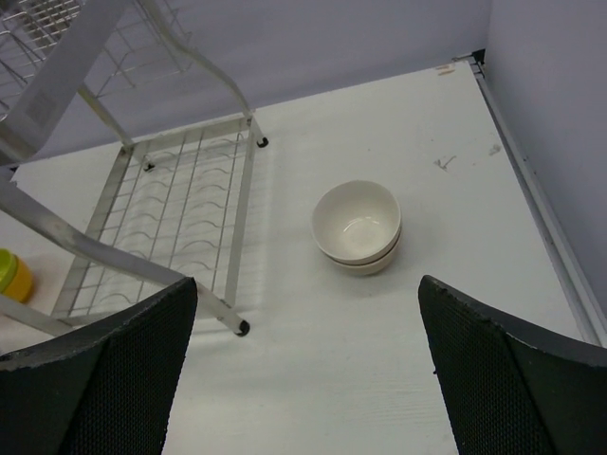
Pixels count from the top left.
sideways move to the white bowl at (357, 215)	Right 6.5 centimetres
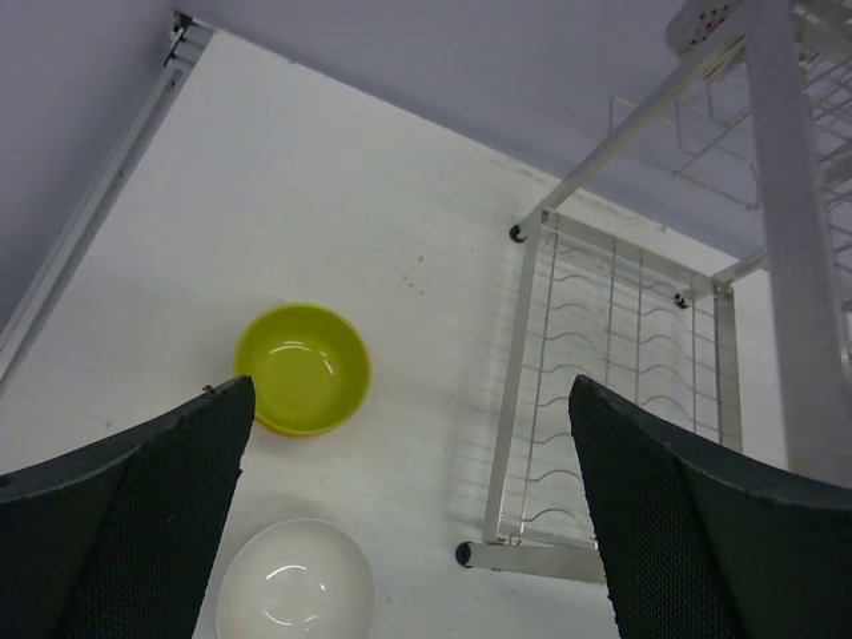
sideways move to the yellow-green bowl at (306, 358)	Left 10.7 centimetres
